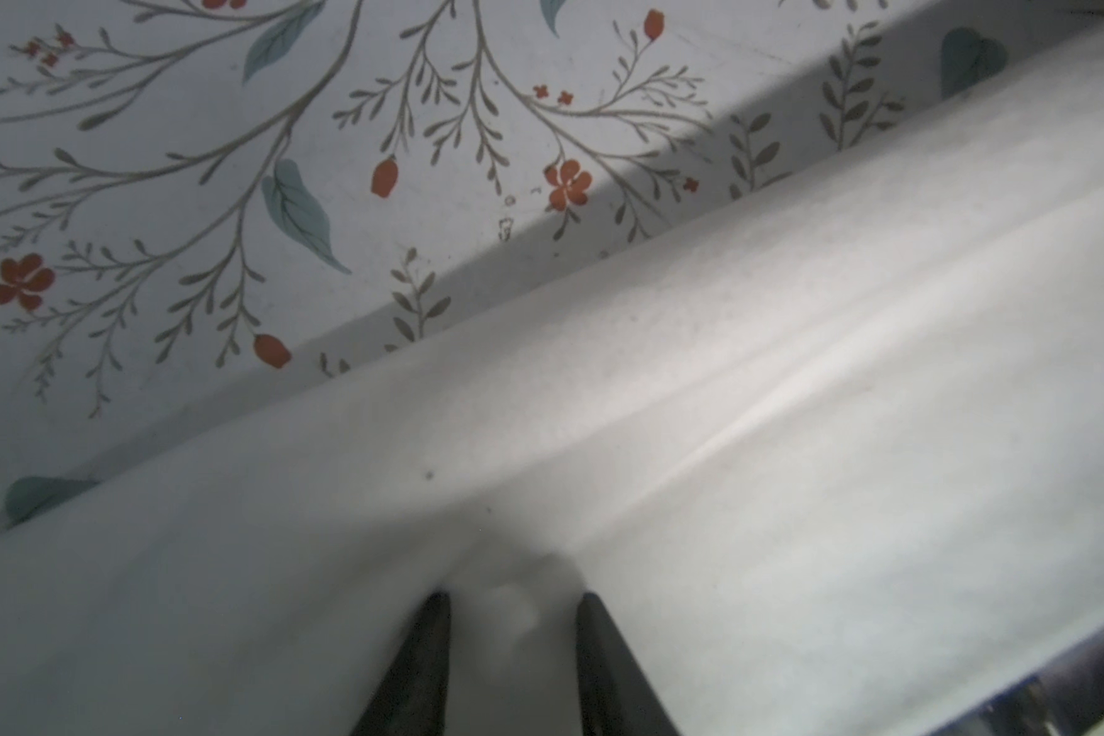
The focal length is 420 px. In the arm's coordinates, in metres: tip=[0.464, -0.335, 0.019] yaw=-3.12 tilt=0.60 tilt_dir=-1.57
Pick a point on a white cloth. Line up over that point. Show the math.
White cloth: pixel (831, 457)
Where the gripper would land: (506, 617)
Gap right in the image ≈ 0.074 m
Gap up in the image ≈ 0.033 m
Image right, in the arm's axes = (cos(yaw), sin(yaw)) = (cos(-3.12), sin(-3.12)) = (-1.000, -0.022)
Image up, in the arm's axes = (-sin(yaw), cos(yaw)) = (0.022, -1.000)
Move = gap right × image right + gap up × image up = 0.074 × (-1.000, -0.022) + 0.033 × (0.022, -1.000) = (-0.073, -0.035) m
New position = tip + move = (0.464, -0.335) + (-0.073, -0.035) = (0.391, -0.370) m
Length of the move = √((-0.073)² + (-0.035)²) = 0.081 m
Lined up already (within 0.02 m)? 0.081 ≥ 0.02, so no
